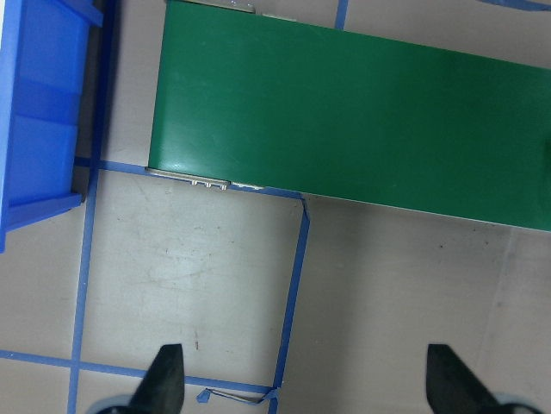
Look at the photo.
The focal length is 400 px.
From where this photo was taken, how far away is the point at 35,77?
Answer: 0.33 meters
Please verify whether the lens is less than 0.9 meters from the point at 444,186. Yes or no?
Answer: yes
